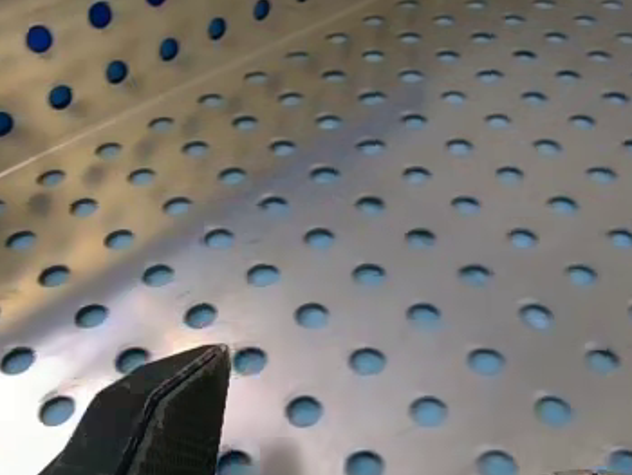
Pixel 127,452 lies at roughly 7.0 cm from the camera.
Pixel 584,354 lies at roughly 12.7 cm from the camera.
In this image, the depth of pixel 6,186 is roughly 17.0 cm.
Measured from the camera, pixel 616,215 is 15.5 cm away.
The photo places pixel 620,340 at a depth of 12.9 cm.
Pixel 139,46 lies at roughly 18.4 cm from the camera.
